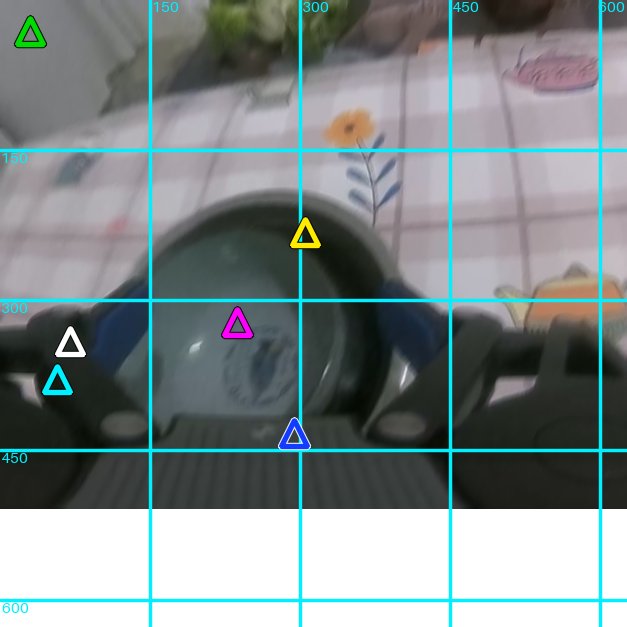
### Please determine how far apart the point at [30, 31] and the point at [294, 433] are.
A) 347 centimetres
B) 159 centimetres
B

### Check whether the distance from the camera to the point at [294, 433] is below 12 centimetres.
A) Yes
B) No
A

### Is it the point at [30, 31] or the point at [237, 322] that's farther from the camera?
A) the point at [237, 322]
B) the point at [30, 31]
B

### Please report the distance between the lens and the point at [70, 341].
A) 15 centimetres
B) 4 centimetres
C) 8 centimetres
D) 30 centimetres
C

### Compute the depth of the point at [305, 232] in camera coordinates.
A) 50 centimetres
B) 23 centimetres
B

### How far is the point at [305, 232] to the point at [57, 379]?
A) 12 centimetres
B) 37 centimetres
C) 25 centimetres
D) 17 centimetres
D

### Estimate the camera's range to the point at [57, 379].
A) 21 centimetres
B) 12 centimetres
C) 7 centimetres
C

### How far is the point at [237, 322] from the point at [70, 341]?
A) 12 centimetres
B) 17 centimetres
B

